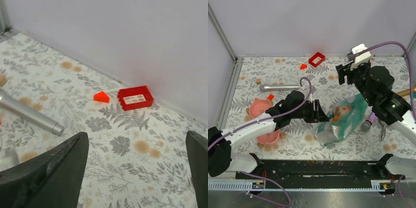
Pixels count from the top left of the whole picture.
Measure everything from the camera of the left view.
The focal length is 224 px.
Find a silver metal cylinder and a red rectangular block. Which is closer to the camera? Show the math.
Silver metal cylinder: at (23, 110), depth ≈ 58.3 cm
Red rectangular block: at (135, 98), depth ≈ 71.0 cm
Compare the depths: 58.3 < 71.0
Answer: silver metal cylinder
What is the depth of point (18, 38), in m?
0.801
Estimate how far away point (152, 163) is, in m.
0.602
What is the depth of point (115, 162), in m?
0.581
